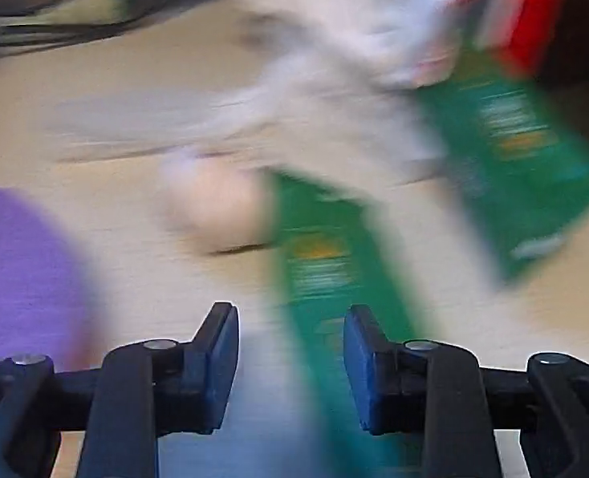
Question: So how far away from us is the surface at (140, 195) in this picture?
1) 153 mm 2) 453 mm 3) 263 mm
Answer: 3)

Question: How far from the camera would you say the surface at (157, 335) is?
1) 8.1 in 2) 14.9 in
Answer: 1)

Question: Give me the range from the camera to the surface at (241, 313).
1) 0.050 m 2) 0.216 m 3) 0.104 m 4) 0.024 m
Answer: 2)

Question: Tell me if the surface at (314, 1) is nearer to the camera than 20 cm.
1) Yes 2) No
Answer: 2)

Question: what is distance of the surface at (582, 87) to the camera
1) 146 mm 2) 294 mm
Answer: 2)

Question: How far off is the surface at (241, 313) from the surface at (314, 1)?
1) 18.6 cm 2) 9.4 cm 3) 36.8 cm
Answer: 1)

